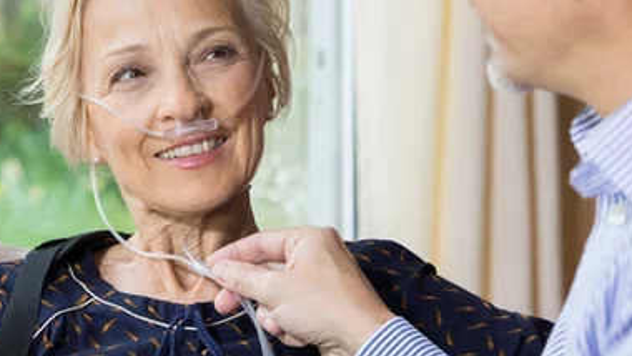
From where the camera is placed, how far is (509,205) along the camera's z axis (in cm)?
310

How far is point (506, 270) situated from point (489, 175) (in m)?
0.22

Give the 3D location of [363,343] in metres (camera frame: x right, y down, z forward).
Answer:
(0.05, 0.18, 1.47)

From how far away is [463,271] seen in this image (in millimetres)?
3075

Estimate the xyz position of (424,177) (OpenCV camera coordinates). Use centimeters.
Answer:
(25, 0, 311)

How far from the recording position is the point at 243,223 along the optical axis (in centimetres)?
181

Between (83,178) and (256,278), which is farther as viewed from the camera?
(83,178)

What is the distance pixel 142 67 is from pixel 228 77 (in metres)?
0.11

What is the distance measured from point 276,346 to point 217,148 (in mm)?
272

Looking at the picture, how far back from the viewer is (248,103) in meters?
1.77

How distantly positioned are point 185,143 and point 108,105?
4.7 inches

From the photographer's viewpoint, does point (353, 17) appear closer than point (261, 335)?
No

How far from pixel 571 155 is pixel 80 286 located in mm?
1793

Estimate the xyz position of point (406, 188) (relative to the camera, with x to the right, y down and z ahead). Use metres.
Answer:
(0.21, 0.03, 3.11)

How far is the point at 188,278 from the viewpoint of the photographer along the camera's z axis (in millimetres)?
1792

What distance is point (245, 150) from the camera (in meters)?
1.75

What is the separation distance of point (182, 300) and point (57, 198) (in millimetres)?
1771

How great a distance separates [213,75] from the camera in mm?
1767

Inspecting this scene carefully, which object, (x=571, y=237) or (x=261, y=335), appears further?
(x=571, y=237)

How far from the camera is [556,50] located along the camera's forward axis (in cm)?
106

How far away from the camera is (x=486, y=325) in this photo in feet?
5.70
